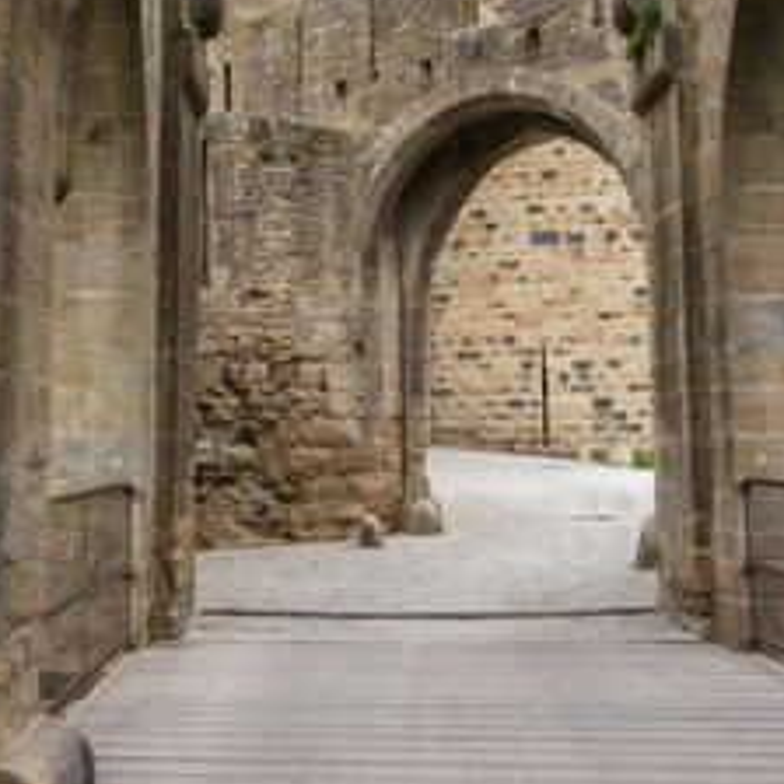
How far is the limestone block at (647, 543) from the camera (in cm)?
881.2
